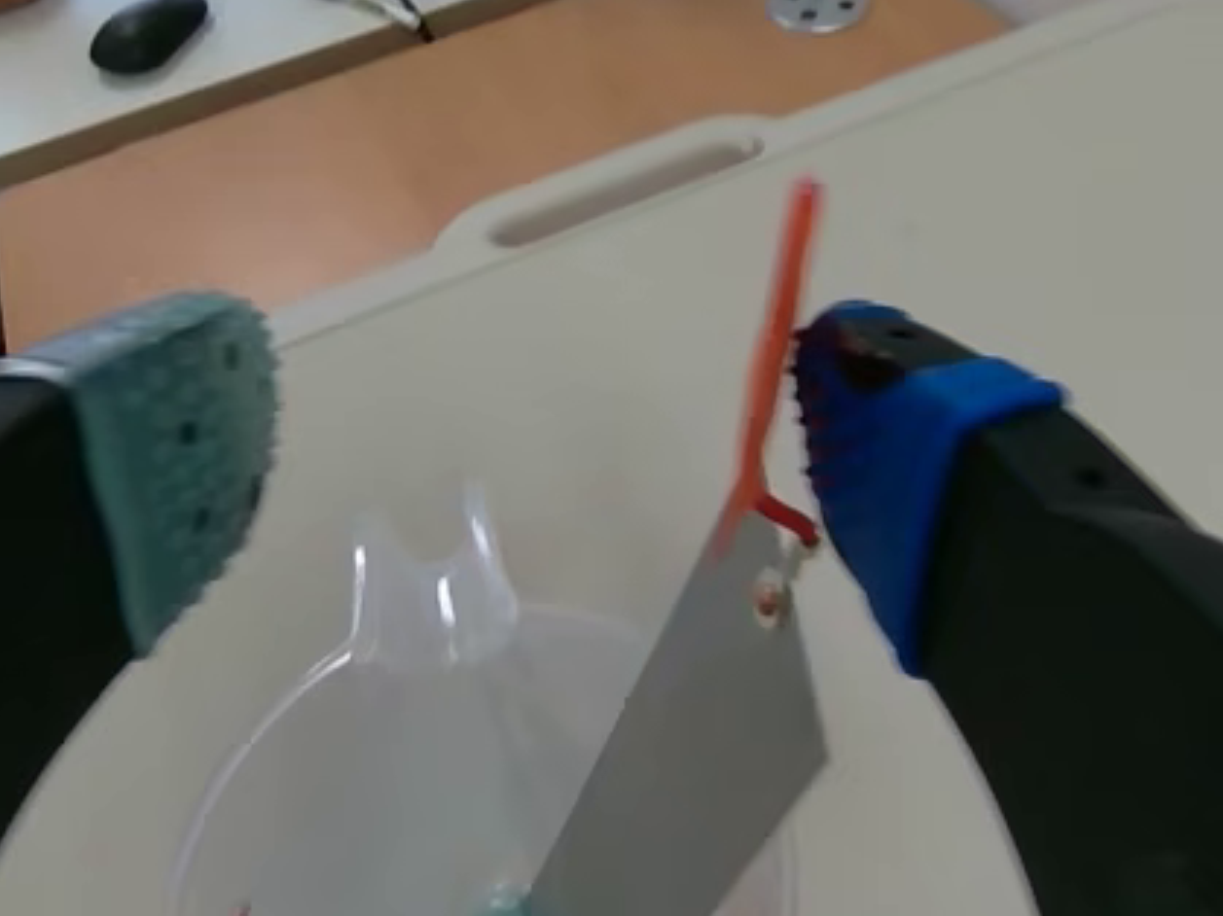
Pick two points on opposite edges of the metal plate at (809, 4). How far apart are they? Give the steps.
Real size ≈ 7.2 cm
Edges: (769, 5), (868, 5)
Size in pixels = 868 - 769 = 99 px
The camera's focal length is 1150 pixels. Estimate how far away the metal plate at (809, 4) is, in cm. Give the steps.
Depth = focal length * real size / size in pixels = 1150 * 7.2 / 99 = 83.6 cm
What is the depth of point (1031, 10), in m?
0.775
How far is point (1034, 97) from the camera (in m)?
0.403
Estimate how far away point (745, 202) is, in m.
0.382
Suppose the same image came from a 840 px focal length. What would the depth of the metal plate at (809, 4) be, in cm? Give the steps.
Depth = focal length * real size / size in pixels = 840 * 7.2 / 99 = 61.1 cm
